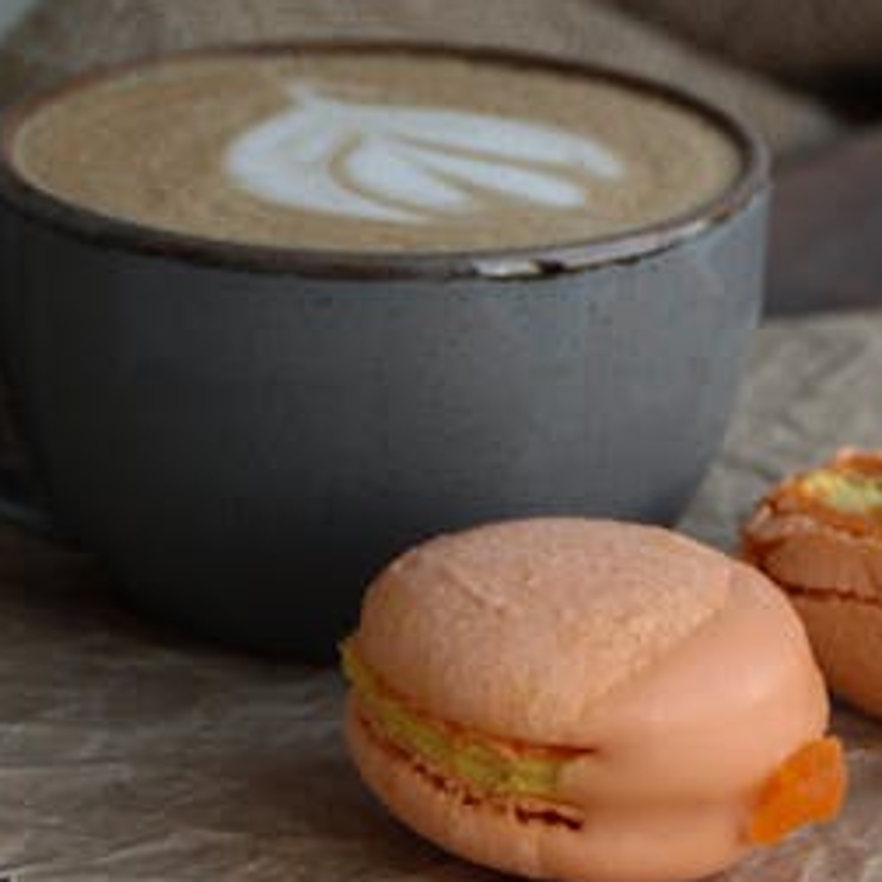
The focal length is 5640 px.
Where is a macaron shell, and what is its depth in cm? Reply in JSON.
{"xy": [537, 621], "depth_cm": 61.2}
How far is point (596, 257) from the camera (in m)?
0.656
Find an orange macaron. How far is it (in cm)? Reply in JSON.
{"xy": [589, 701], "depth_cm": 60.5}
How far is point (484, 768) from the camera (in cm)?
60.9
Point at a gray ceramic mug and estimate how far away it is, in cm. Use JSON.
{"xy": [320, 344], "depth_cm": 64.8}
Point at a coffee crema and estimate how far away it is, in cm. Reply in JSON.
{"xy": [376, 148], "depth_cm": 69.4}
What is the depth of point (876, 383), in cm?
76.9
